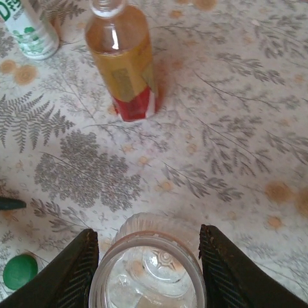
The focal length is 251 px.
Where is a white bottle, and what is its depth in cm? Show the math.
Position in the image: (26, 26)
Edges: (10, 34), (43, 12)
Size in the image = √((43 - 10)² + (34 - 12)²) = 40 px
Actual size ≈ 5.8 cm
Depth = focal length × actual size / size in the image = 251 × 5.8 / 40 = 36.4 cm
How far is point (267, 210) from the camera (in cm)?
30.3
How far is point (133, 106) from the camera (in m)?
0.319
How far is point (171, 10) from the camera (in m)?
0.429
